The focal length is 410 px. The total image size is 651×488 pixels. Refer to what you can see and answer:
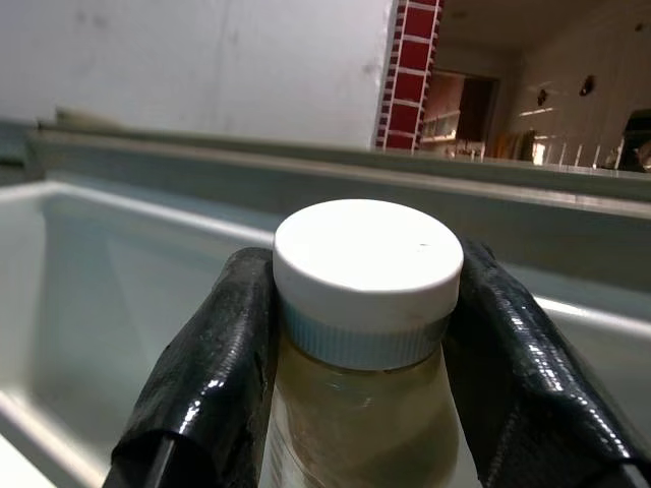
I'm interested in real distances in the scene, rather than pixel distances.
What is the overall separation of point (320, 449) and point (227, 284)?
0.129 feet

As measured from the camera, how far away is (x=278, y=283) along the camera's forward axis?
76 mm

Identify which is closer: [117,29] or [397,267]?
[397,267]

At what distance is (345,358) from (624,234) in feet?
0.40

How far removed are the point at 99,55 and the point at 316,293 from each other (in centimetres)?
100.4

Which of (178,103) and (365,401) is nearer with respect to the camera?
(365,401)

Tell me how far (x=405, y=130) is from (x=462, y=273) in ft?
3.16

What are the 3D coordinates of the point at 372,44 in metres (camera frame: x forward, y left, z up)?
(0.936, -0.108, 0.446)

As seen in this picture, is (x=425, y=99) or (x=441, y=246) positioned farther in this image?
(x=425, y=99)

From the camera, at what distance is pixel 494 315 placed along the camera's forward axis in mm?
66

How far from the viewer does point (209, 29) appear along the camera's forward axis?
2.861 feet

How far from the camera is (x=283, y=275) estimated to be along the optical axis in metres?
0.07

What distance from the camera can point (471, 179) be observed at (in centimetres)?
17.3

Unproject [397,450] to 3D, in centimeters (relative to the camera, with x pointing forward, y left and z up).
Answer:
(8.0, -1.4, -4.1)

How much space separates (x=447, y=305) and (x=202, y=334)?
0.136 ft

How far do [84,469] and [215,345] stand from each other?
129mm

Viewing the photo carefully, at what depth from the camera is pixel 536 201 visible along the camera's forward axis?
15.2 centimetres

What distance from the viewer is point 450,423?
83 millimetres

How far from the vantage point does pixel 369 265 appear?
72 mm

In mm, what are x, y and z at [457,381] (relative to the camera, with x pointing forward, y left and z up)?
(78, -25, -27)

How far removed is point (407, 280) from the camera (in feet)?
0.22
